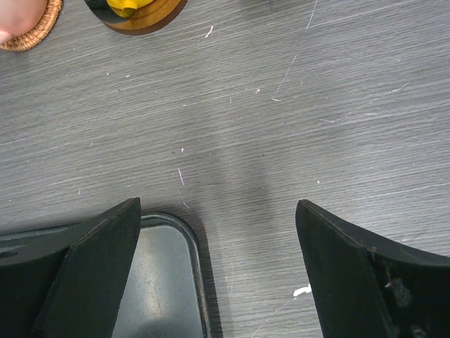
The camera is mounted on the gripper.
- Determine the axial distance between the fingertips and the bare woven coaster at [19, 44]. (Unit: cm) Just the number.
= 19.5
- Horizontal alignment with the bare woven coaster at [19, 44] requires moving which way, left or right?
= left
